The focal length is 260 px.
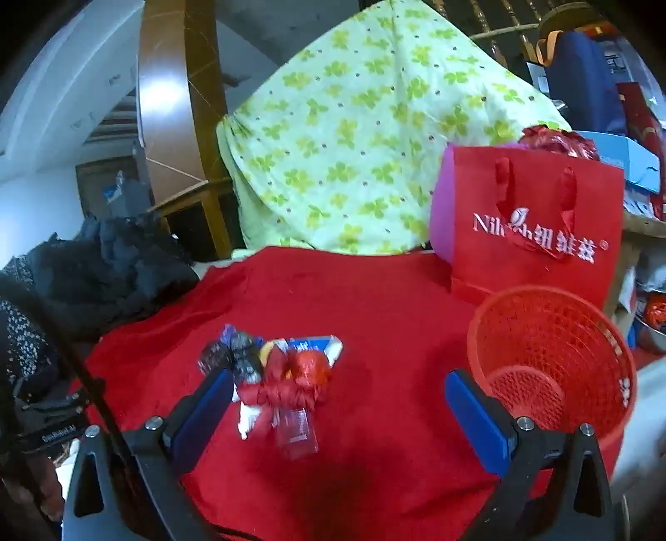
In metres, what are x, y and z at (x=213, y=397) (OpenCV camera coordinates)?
(-0.049, 0.041, 0.088)

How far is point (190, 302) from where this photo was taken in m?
0.761

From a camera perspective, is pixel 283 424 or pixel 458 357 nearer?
pixel 283 424

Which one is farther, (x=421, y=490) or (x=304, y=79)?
(x=304, y=79)

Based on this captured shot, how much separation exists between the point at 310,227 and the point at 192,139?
2.399ft

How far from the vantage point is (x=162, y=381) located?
1.540ft

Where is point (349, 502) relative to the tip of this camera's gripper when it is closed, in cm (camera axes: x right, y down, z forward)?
(1.3, 20.5, 9.4)

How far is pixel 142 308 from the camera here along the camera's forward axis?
63.7 centimetres

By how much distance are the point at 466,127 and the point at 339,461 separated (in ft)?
2.961

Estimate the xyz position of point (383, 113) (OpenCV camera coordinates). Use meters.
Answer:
(0.207, -0.800, 0.923)

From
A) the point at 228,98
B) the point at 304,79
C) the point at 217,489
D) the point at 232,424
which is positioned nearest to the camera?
the point at 217,489

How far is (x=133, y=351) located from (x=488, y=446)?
772 millimetres

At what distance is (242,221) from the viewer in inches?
48.17

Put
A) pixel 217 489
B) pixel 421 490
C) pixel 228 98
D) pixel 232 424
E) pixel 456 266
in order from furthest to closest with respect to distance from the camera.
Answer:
pixel 228 98 > pixel 456 266 > pixel 232 424 > pixel 217 489 > pixel 421 490

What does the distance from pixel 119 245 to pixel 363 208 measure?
3.162 ft

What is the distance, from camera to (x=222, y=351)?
37.8cm

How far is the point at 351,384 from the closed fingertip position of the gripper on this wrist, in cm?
28.7

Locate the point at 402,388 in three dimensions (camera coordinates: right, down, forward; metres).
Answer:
(0.099, 0.145, 0.362)

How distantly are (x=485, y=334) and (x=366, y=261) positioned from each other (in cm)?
62.7

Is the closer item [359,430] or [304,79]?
[359,430]

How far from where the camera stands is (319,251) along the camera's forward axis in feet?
3.044

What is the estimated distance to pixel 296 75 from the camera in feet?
2.961

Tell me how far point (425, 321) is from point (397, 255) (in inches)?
16.85

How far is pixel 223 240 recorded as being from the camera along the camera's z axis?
1126 millimetres

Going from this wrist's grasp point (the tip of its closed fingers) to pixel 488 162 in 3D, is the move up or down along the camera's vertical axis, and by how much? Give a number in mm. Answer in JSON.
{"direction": "up", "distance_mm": 275}

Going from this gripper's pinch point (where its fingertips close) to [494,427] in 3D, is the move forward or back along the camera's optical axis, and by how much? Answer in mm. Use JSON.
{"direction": "back", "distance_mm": 65}

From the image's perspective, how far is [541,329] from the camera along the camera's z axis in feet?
0.918
